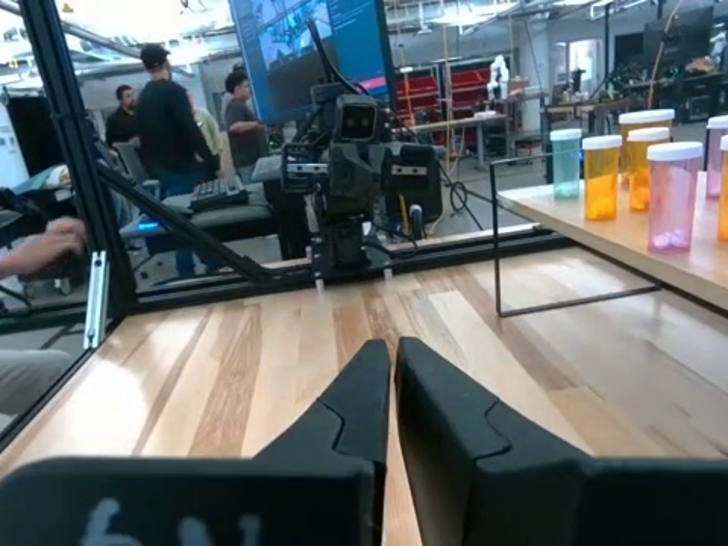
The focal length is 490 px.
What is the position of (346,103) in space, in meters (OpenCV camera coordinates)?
(-0.020, -0.190, 0.552)

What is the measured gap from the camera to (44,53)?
624 millimetres

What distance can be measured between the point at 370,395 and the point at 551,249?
776 millimetres

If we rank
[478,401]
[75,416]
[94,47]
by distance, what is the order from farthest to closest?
[94,47]
[75,416]
[478,401]

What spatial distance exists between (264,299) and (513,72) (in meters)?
3.98

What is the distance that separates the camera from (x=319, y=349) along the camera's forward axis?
53.6 cm

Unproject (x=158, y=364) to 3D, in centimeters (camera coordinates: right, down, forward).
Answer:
(-22.8, 10.2, 53.6)

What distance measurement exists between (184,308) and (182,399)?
10.23 inches

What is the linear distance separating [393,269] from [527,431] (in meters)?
0.69

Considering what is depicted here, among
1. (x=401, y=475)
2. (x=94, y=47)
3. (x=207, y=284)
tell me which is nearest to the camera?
(x=401, y=475)

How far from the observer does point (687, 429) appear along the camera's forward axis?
1.187 ft

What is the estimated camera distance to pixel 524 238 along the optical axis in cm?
80.4

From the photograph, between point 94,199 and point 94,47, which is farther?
point 94,47

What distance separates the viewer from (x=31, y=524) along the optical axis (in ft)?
0.12

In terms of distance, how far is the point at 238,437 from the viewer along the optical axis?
1.312ft

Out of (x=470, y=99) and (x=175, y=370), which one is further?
(x=470, y=99)

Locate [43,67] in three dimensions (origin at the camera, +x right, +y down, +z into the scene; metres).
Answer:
(-0.423, -0.271, 0.628)

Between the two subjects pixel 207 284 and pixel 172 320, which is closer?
pixel 172 320

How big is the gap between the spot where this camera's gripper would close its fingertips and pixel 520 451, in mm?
51

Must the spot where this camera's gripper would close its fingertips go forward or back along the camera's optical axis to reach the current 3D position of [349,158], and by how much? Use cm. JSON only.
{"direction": "forward", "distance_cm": 44.8}

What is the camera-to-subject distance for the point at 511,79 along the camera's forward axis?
12.881 feet

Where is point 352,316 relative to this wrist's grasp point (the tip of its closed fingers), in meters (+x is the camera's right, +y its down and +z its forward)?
(-0.021, 0.035, 0.502)

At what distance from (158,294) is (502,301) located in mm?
513

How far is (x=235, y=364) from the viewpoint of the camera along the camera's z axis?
52.0 centimetres

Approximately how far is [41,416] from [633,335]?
0.58 metres

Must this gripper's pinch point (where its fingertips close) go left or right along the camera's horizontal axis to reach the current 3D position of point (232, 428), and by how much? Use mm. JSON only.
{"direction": "left", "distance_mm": 118}

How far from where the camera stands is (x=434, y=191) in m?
0.62
